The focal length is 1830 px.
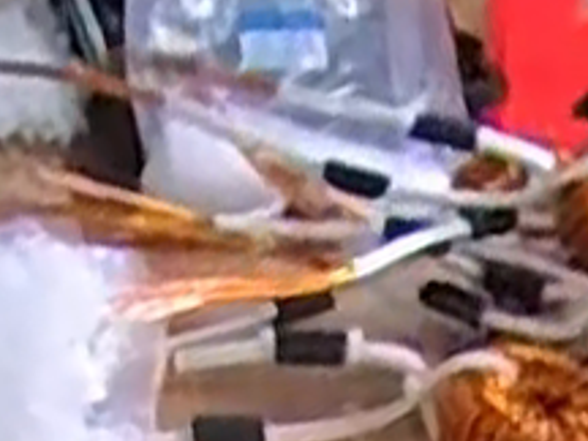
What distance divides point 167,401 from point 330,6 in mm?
318

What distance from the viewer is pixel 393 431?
80.9cm

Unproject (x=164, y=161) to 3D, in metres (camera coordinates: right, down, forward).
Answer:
(-0.069, -0.031, 0.972)

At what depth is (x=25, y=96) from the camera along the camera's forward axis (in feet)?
3.394

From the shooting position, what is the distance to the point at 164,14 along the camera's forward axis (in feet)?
3.337

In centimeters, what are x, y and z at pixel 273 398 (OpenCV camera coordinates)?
(-0.9, 7.8, 80.8)

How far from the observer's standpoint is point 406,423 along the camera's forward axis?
31.96 inches

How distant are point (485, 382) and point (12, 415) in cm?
20.2

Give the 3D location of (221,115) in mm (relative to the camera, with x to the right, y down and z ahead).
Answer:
(-38, -55, 956)

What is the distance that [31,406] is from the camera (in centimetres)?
75.0

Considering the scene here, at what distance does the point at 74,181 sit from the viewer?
92.7cm

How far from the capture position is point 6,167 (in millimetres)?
1053

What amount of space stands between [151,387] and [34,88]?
0.311 m

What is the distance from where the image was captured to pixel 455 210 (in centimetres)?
86.0

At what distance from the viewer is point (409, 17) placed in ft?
3.469
